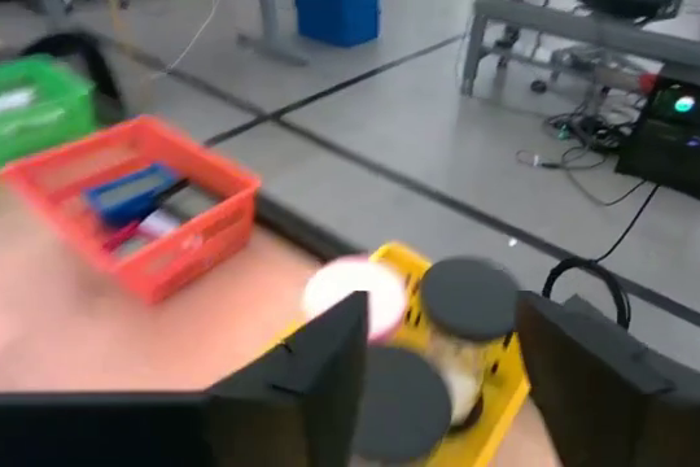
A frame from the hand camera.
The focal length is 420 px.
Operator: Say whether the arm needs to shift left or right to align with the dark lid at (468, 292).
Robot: Right
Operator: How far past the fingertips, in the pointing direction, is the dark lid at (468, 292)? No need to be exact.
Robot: 3 inches
